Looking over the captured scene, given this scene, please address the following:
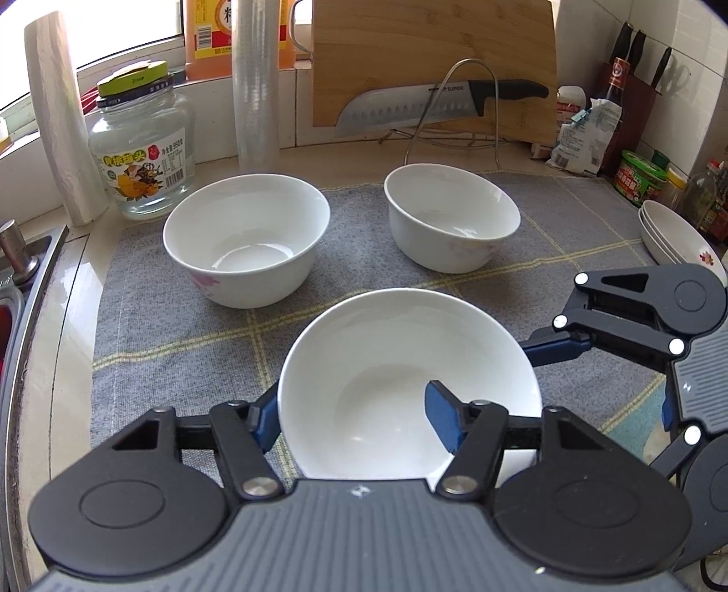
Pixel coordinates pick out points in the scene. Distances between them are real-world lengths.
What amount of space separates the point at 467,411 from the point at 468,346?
0.065 metres

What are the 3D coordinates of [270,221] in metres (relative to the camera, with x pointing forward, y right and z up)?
(0.247, -0.069, 0.065)

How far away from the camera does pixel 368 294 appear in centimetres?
16.4

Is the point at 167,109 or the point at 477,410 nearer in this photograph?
the point at 477,410

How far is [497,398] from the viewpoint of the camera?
14.9 cm

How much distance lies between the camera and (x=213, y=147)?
35.9 cm

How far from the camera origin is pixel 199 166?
1.186 ft

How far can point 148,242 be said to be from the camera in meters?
0.259

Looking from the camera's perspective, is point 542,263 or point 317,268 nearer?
point 317,268

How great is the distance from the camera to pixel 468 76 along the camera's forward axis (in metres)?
0.322

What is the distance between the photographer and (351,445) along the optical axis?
14.8 centimetres

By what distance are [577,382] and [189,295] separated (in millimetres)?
285

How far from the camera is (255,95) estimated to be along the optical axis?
27.2cm

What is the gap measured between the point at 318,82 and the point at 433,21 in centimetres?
16.4

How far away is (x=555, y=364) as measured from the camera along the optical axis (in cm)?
21.0

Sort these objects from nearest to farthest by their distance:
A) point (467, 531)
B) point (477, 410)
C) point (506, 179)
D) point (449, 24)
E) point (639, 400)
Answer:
point (467, 531), point (477, 410), point (639, 400), point (449, 24), point (506, 179)

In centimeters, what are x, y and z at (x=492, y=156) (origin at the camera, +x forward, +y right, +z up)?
(44.7, 19.8, 22.4)

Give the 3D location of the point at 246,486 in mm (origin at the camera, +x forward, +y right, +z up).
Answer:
(58, -23, -35)

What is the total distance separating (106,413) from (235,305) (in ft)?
0.362

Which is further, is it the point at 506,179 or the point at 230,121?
the point at 506,179

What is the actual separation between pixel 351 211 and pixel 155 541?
0.290m

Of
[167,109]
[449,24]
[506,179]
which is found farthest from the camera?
[506,179]
